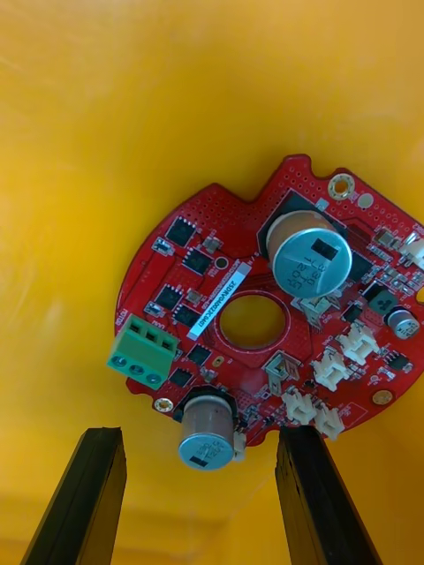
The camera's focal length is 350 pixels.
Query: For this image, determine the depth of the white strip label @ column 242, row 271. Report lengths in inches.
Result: 3.6 inches.
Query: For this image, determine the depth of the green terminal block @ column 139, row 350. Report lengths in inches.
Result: 3.5 inches.
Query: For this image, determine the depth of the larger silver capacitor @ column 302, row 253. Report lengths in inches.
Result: 2.8 inches.
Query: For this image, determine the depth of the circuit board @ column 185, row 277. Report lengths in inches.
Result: 3.6 inches.
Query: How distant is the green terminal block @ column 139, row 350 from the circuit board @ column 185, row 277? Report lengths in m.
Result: 0.022 meters.
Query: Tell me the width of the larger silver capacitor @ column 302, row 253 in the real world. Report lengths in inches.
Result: 0.6 inches.
